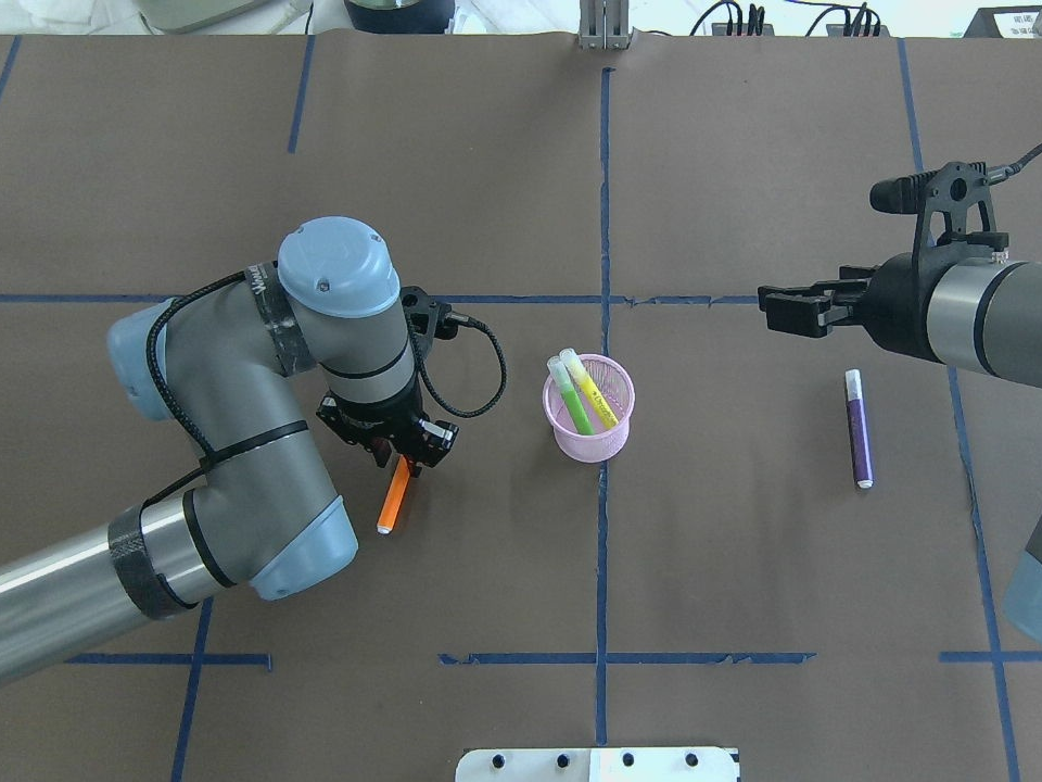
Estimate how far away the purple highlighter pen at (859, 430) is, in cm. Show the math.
Actual span ≈ 13.5 cm
Edges: (853, 371), (865, 489)
Span in the image = √((865 - 853)² + (489 - 371)²) = 119 px
Focal length ≈ 760 px
Distance from the camera = focal length × actual span / span in the image = 760 × 13.5 / 119 = 86.2 cm
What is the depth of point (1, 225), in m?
0.926
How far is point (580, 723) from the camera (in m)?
0.735
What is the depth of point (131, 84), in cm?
99.7
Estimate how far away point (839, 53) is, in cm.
103.2
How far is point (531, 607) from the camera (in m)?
0.772
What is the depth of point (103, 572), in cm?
48.8
